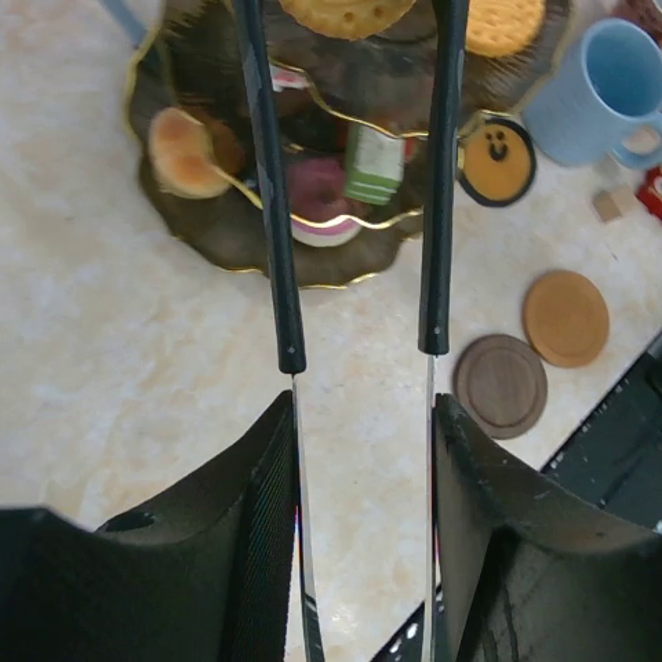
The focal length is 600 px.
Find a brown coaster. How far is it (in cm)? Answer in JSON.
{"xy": [498, 385], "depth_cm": 51.3}
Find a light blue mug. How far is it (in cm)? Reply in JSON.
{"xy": [575, 97], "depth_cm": 49.8}
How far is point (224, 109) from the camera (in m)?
0.33
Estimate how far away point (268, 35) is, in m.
0.23
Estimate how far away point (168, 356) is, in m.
0.44
